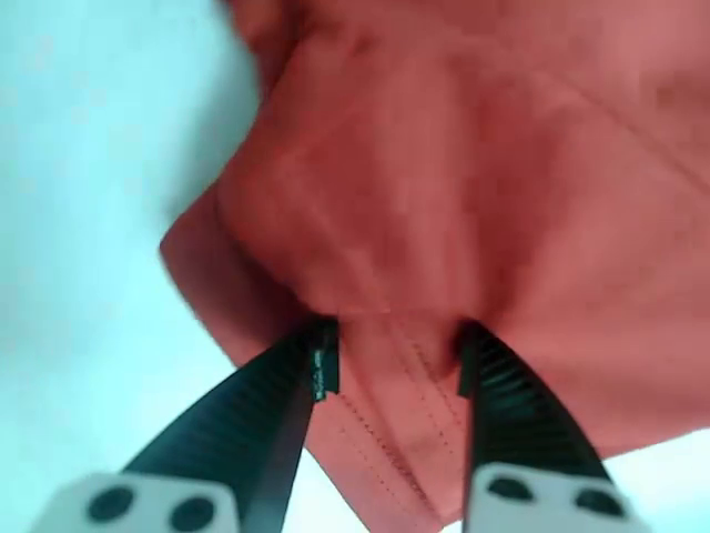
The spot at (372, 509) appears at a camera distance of 5.9 inches.
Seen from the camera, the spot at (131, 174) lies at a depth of 4.2 inches.
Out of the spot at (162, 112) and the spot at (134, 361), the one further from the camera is the spot at (134, 361).
